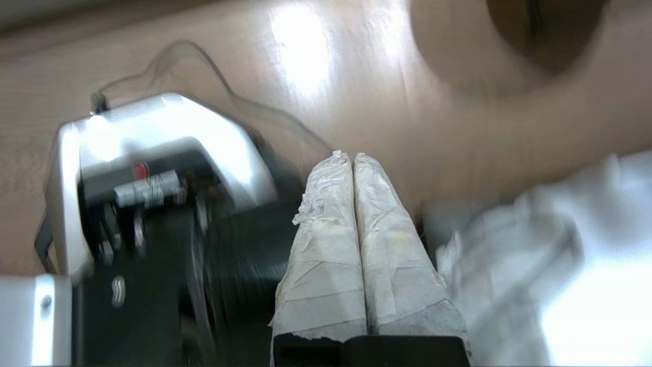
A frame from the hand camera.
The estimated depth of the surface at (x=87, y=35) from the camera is 87.9 centimetres.
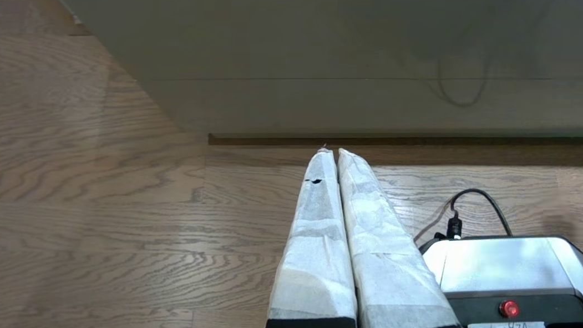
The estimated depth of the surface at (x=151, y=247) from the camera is 91.0 centimetres.
